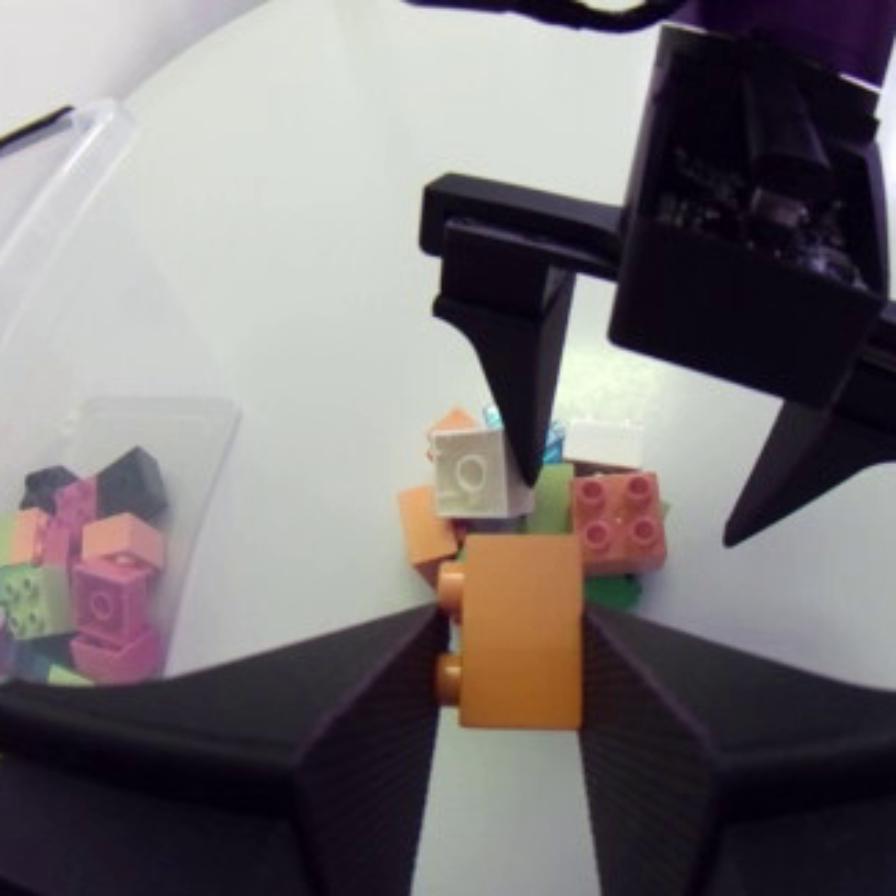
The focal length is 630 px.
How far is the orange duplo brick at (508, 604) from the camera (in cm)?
10.3
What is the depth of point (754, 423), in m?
0.277
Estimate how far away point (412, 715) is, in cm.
7.8
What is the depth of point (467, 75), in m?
0.455
